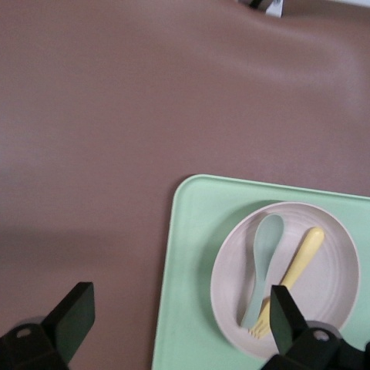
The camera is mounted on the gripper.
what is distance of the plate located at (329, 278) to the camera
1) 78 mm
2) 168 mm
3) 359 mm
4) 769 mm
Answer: 3
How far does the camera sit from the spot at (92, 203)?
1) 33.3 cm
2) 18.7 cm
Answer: 1
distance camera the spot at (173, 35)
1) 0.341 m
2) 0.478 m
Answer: 1
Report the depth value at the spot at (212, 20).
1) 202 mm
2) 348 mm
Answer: 2
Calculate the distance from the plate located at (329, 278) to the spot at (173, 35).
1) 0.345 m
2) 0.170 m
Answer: 1
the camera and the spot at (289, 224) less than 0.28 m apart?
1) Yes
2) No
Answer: 2
